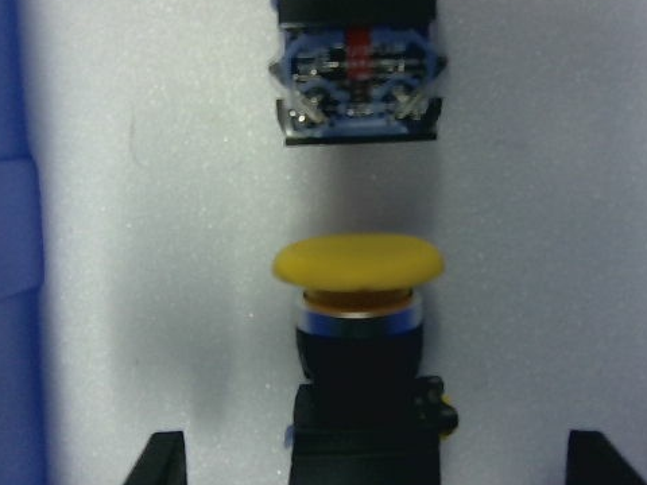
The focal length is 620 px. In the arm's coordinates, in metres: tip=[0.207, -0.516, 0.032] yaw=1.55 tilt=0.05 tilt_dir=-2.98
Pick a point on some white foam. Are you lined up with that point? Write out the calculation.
White foam: at (550, 190)
Where the gripper would land: (382, 443)
Offset right in the picture: about 0.044 m
Offset up in the picture: about 0.064 m
Picture right, in the arm's axes = (cos(yaw), sin(yaw)) = (cos(1.55), sin(1.55)) = (0.021, 1.000)
Picture up, in the arm's axes = (-sin(yaw), cos(yaw)) = (-1.000, 0.021)
Move = offset right * picture right + offset up * picture up = 0.044 * (0.021, 1.000) + 0.064 * (-1.000, 0.021) = (-0.063, 0.045) m
Target = tip + move = (0.207, -0.516) + (-0.063, 0.045) = (0.144, -0.471) m
Distance to move = sqrt((-0.063)^2 + 0.045^2) = 0.077 m
Lined up (within 0.02 m)? 0.077 >= 0.02, so no
